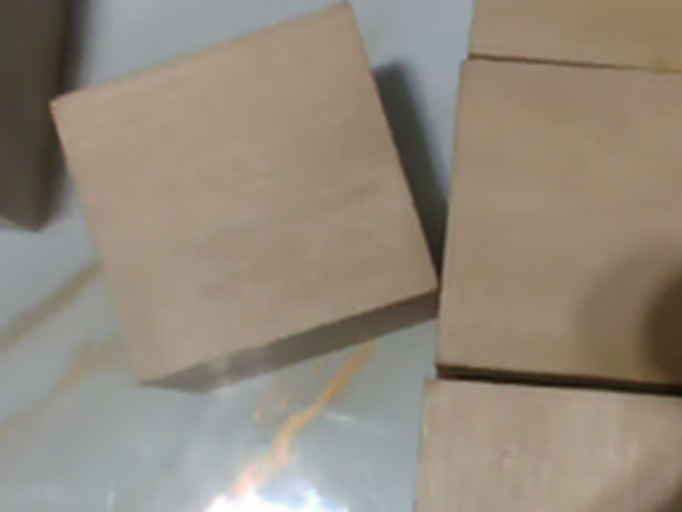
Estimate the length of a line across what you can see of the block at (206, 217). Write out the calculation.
Actual size ~ 5.8 cm
Opposite edges: (101, 251), (396, 158)
Size in the image = sqrt((396 - 101)**2 + (251 - 158)**2) = 309 px
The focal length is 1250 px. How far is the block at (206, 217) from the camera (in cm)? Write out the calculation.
Distance from the camera = focal length * actual size / size in the image = 1250 * 5.8 / 309 = 23.5 cm
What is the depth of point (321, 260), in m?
0.235
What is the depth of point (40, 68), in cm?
28.6
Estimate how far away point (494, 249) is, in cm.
23.2
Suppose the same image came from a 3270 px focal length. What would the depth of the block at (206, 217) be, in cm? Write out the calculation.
Distance from the camera = focal length * actual size / size in the image = 3270 * 5.8 / 309 = 61.4 cm
